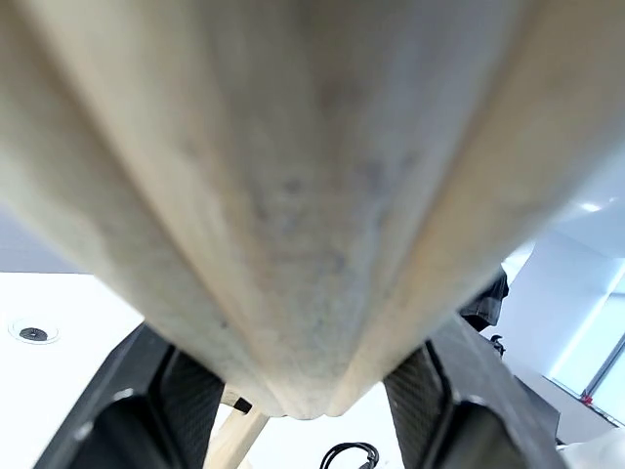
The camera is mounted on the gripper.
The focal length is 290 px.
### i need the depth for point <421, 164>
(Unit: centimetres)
3.9

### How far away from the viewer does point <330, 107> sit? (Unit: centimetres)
3.5

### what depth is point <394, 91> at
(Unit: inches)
1.4

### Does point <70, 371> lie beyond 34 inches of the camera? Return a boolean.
false

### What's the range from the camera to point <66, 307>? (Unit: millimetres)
455

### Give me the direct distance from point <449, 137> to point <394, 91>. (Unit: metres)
0.010

